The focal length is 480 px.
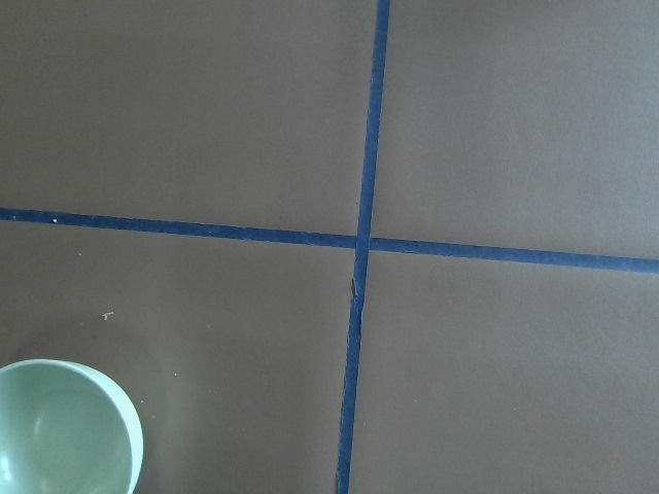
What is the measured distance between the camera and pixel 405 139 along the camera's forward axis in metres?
0.38

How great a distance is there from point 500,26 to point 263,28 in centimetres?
19.2

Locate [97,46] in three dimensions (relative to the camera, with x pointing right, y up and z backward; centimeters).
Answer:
(-19.5, 16.6, -39.7)

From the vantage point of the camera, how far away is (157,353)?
0.38 meters

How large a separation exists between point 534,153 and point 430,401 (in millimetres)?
210

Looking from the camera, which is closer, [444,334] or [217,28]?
[444,334]

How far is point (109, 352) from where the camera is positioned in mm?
382

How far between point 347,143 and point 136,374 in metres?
0.25

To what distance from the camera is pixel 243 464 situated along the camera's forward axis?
370mm

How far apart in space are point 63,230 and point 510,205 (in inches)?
14.17

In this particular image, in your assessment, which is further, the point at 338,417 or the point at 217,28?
the point at 217,28

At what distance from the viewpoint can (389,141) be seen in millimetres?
380

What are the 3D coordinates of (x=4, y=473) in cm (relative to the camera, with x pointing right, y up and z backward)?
(-24.3, -17.1, -35.3)

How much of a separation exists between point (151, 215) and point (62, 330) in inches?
4.65

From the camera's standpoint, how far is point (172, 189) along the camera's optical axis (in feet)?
1.27

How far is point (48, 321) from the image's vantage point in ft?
1.26

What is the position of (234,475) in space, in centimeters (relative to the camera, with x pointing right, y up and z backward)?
(-7.5, -18.0, -37.0)

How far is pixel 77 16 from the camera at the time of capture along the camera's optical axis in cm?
40.0

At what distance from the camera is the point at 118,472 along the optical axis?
1.186 feet

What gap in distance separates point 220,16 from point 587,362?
0.40m
